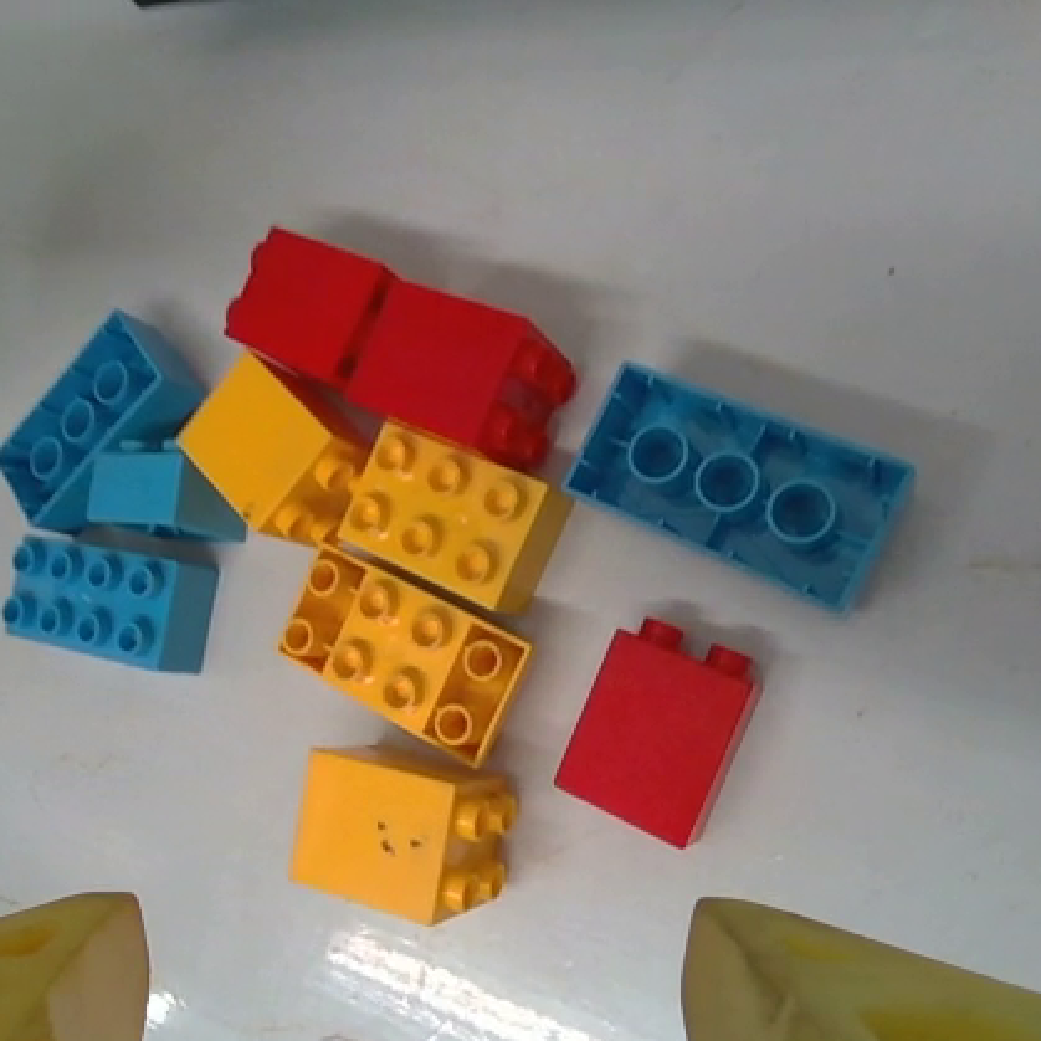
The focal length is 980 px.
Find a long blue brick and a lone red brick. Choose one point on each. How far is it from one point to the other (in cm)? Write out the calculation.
Long blue brick: pixel (746, 483), depth ≈ 20.5 cm
Lone red brick: pixel (659, 731), depth ≈ 20.8 cm
Gap across the image ≈ 5.5 cm
Depth gap = 20.8 - 20.5 = 0.3 cm
Straight-line distance = sqrt(gap across the image^2 + depth gap^2) = sqrt(5.5^2 + 0.3^2) = 5.5 cm
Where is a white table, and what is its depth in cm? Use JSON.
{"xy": [1004, 227], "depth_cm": 20.2}
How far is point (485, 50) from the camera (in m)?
0.266
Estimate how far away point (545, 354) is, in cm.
22.0
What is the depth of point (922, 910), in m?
0.195
